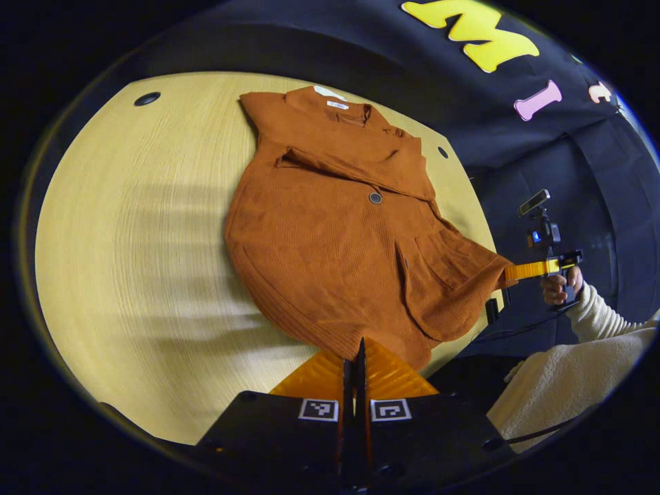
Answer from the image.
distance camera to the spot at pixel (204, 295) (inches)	6
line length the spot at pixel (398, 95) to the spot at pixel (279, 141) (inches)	16
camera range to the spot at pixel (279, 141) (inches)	9
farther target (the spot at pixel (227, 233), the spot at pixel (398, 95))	spot at pixel (398, 95)
